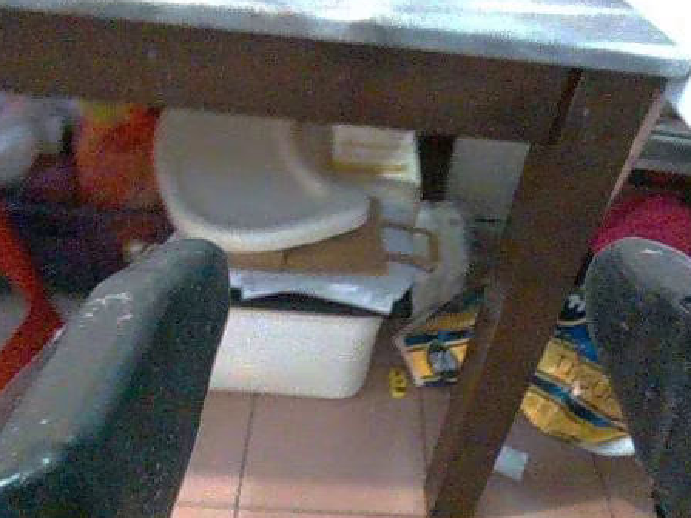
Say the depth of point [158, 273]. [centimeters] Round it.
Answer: 8 centimeters
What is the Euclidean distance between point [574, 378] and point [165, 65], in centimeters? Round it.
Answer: 68 centimeters
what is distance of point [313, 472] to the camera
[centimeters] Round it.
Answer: 93 centimeters
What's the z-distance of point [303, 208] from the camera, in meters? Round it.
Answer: 0.92 meters
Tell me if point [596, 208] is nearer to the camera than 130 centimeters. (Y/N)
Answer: Y
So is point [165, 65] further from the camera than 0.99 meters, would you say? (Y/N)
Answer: N
